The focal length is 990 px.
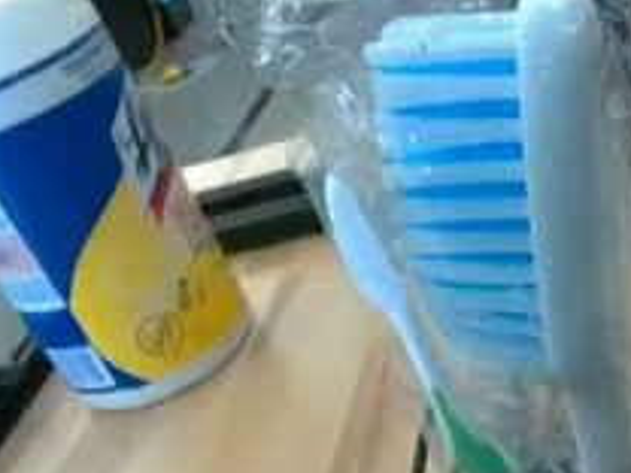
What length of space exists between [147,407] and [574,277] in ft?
1.720

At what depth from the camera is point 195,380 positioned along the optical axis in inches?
22.75

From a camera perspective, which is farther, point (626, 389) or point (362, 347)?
point (362, 347)

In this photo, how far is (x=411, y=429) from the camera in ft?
1.541

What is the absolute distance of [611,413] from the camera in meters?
0.081

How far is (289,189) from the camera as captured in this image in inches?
29.02

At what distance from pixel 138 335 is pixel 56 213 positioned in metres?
0.080

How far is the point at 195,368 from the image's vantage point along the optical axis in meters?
0.575

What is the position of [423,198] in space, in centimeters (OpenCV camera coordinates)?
(0.9, -0.3, 8.5)

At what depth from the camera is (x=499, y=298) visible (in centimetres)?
8.4

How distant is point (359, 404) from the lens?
502 mm

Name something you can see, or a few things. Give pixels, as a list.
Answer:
- wrapped toothbrush (520, 234)

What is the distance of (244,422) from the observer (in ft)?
1.735

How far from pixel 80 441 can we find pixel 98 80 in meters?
0.201

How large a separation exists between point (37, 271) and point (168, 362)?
83mm

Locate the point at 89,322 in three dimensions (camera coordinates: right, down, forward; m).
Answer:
(-0.116, 0.048, 0.553)
